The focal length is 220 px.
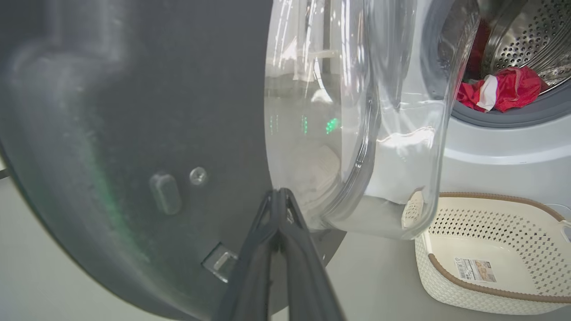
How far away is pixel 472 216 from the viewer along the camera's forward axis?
19.21 inches

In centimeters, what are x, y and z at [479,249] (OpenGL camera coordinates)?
(46.1, -22.3, -48.9)

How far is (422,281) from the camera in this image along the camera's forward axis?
0.428 meters

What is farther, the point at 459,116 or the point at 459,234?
the point at 459,234

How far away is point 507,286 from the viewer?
41.7cm

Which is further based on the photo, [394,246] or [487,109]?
[394,246]

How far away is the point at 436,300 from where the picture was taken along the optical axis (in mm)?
406

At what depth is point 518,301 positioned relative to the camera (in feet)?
0.986

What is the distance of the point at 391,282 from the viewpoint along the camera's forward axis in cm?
47.0

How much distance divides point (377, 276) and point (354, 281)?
52mm

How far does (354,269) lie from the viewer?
0.505 meters

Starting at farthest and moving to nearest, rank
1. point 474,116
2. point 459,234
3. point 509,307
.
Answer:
point 459,234
point 474,116
point 509,307

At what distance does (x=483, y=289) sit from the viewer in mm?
314

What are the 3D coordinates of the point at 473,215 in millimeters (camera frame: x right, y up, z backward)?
(437, -139, -485)

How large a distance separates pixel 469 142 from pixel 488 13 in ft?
1.209

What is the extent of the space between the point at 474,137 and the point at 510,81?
0.121 metres

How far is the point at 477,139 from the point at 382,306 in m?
0.389

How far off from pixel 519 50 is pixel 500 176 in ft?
1.238

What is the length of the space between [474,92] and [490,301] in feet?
1.223

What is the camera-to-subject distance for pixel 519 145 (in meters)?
0.397

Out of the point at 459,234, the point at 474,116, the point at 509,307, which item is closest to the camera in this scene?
the point at 509,307

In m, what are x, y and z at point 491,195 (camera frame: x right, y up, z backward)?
(0.451, -0.088, -0.454)
